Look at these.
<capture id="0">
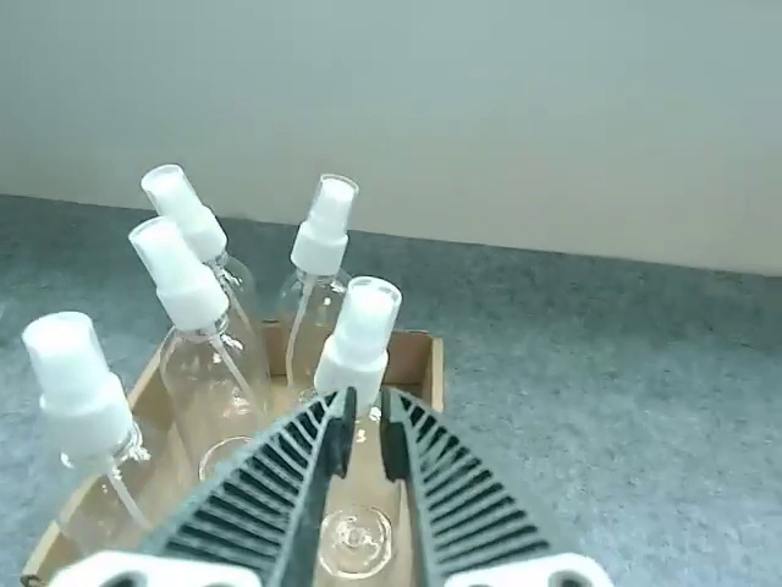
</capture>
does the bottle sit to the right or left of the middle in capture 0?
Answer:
left
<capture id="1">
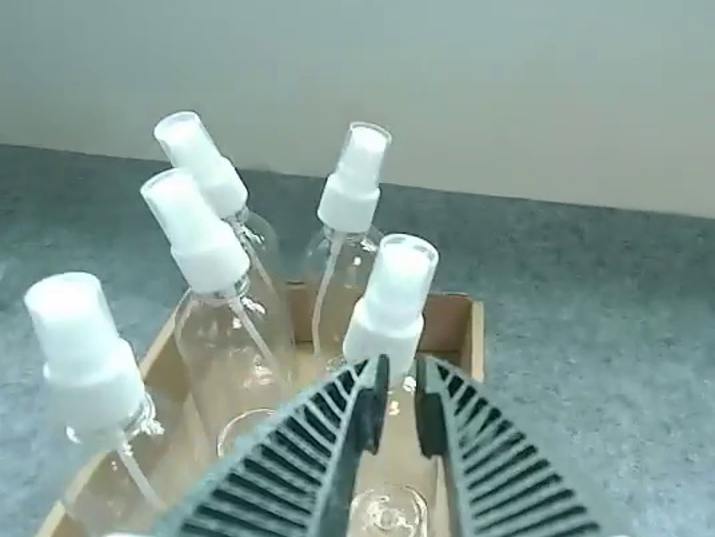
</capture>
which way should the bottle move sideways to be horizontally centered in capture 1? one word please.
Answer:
right
